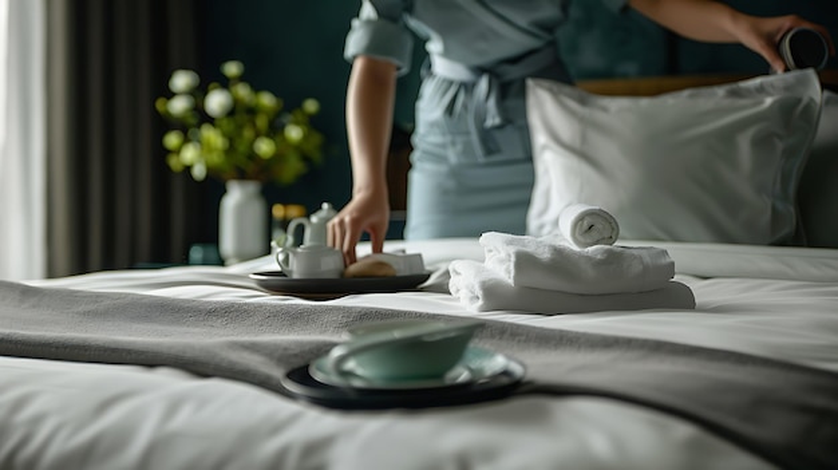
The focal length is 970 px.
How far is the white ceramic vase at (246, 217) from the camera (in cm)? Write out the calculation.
Edge pixels: (242, 179), (242, 262)
Actual size ~ 32.1 cm
Apparent size = 262 - 179 = 83 px
Depth = focal length * actual size / apparent size = 970 * 32.1 / 83 = 375.1 cm
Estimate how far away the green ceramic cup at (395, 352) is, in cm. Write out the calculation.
Edge pixels: (327, 357), (467, 347)
Actual size ~ 12.5 cm
Apparent size = sqrt((467 - 327)**2 + (357 - 347)**2) = 140 px
Depth = focal length * actual size / apparent size = 970 * 12.5 / 140 = 86.6 cm
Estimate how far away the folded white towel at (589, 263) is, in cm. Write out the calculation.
Edge pixels: (483, 256), (674, 274)
Actual size ~ 27.0 cm
Apparent size = sqrt((674 - 483)**2 + (274 - 256)**2) = 192 px
Depth = focal length * actual size / apparent size = 970 * 27.0 / 192 = 136.4 cm
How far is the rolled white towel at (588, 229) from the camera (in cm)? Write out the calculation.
Edge pixels: (558, 226), (619, 226)
Actual size ~ 9.8 cm
Apparent size = 619 - 558 = 61 px
Depth = focal length * actual size / apparent size = 970 * 9.8 / 61 = 155.8 cm
